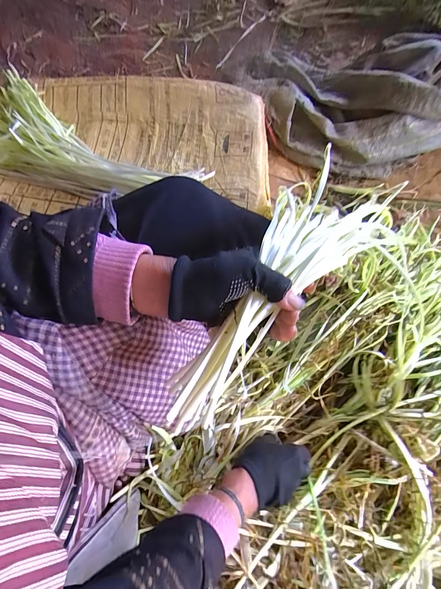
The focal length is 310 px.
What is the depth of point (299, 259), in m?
0.282
